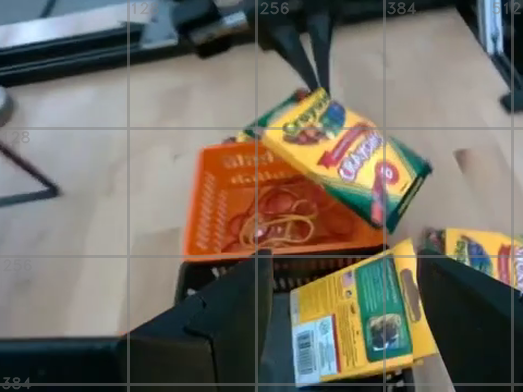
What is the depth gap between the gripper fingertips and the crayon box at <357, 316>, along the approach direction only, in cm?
approximately 9.6 centimetres
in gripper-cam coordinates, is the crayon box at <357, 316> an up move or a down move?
down
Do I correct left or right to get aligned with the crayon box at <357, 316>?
right
